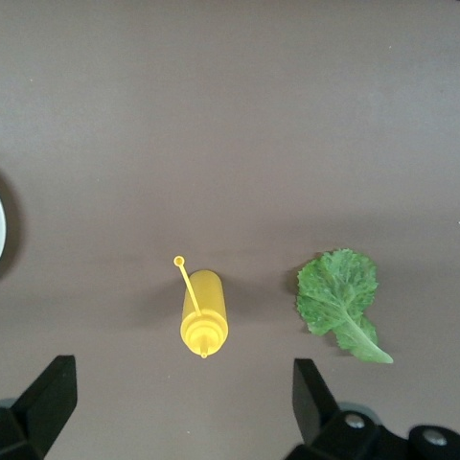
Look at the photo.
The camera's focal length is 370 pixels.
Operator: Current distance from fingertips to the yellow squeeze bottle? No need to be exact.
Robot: 21 cm
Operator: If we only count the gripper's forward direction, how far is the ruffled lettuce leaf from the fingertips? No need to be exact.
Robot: 32 cm
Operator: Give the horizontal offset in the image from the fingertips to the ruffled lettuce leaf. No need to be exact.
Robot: right by 18 cm
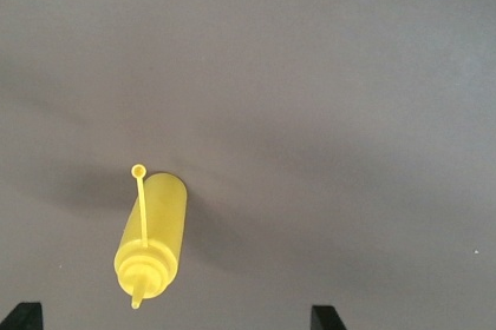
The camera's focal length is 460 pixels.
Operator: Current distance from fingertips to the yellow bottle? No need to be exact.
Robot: 18 cm
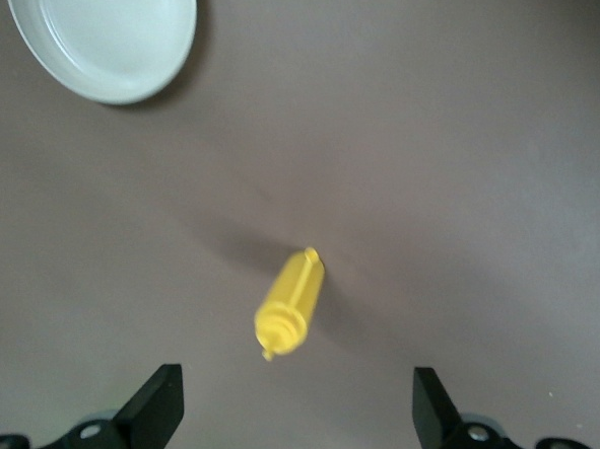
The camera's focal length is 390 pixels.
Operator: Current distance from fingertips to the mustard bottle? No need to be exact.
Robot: 20 cm
